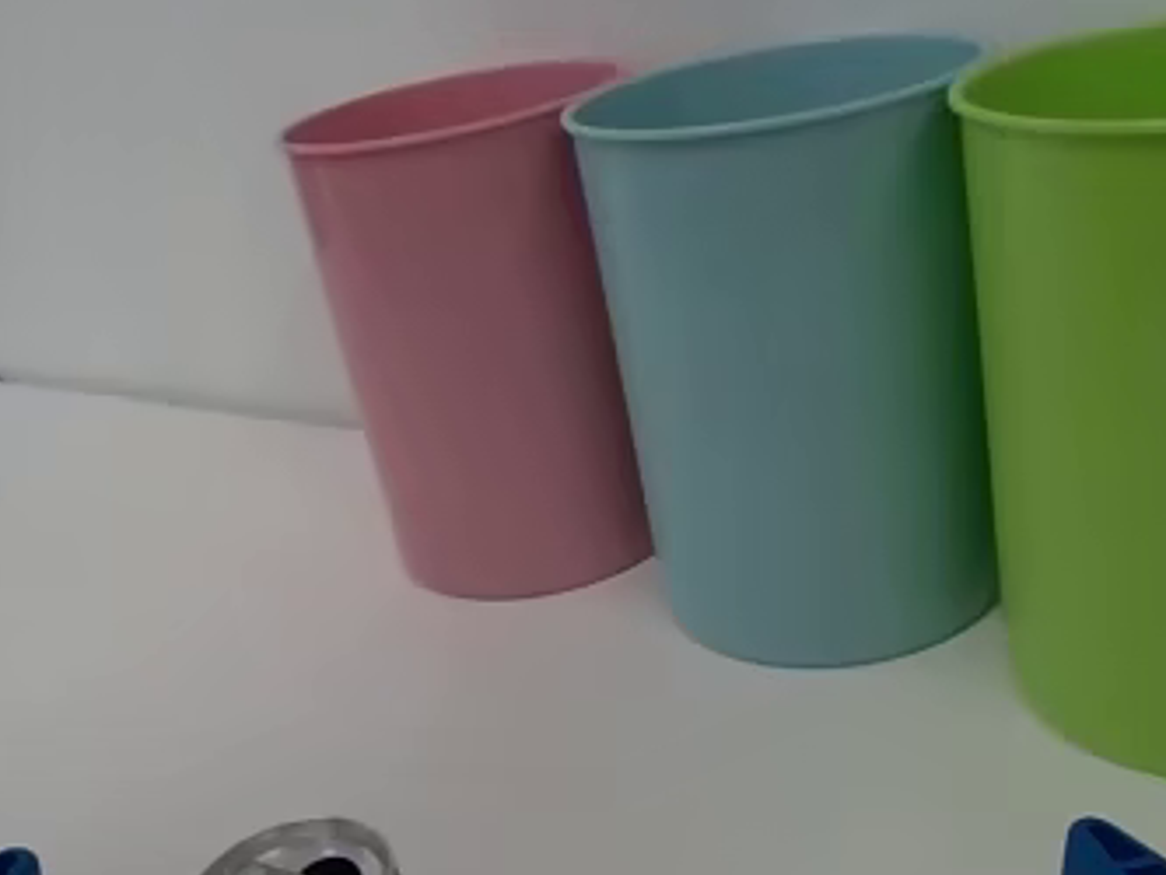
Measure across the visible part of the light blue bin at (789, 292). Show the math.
Actual size ≈ 26.1 cm
Edge pixels: (770, 50), (792, 662)
Size in pixels = √((792 - 770)² + (662 - 50)²) = 612 px
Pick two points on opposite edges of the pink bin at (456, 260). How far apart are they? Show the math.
Actual size ≈ 26.2 cm
Edge pixels: (447, 77), (487, 597)
Size in pixels = √((487 - 447)² + (597 - 77)²) = 522 px
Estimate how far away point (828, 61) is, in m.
0.58
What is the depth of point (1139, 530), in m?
0.43
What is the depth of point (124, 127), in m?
0.91
